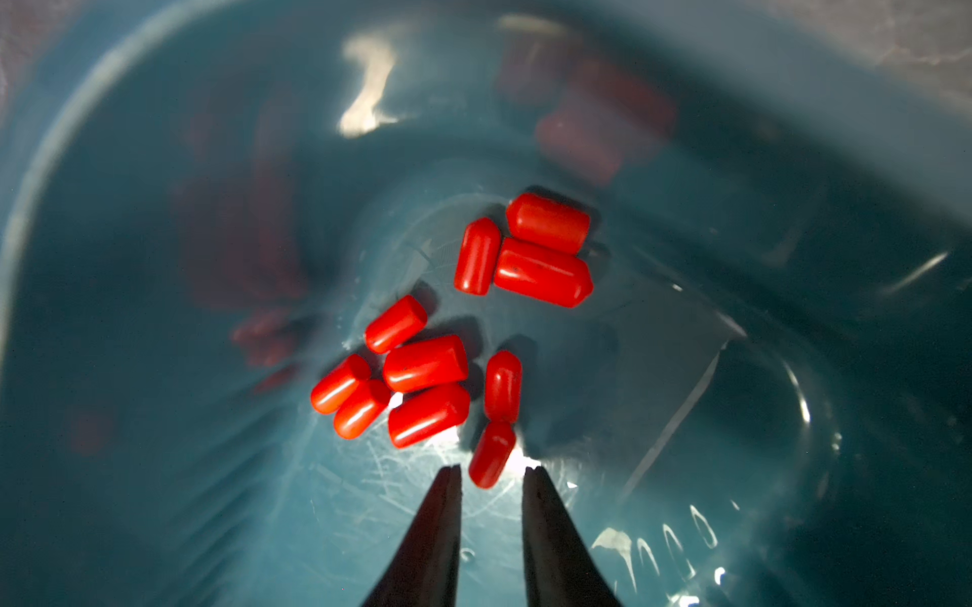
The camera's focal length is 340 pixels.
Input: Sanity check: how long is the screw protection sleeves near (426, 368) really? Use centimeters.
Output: 2
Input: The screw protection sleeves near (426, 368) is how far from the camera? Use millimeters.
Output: 93
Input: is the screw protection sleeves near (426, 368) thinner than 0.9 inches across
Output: Yes.
